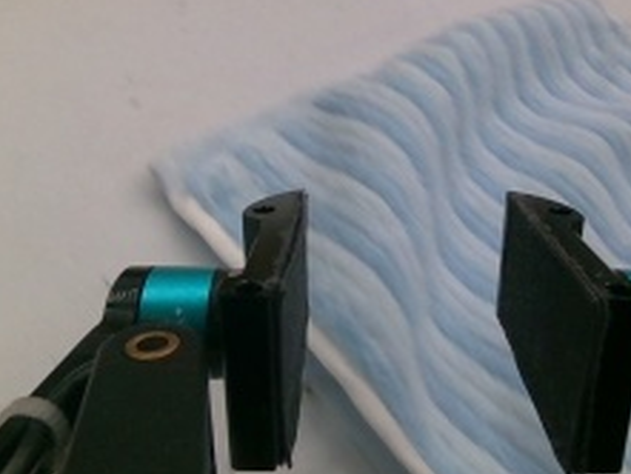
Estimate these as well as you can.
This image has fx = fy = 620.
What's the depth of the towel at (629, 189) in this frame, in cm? 22.1cm
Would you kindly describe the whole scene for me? A soft blue and white cloth lies on a plain, pale surface. In the foreground, the two black fingers of a gripper are open, with a shiny teal part visible beside the left one.
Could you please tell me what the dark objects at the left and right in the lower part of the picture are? The gripper's two fingers
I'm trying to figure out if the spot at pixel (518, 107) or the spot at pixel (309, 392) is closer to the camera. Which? the spot at pixel (309, 392)
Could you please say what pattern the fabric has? Wavy stripes
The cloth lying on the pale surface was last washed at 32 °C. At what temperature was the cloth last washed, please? The cloth was last washed at 32 °C.
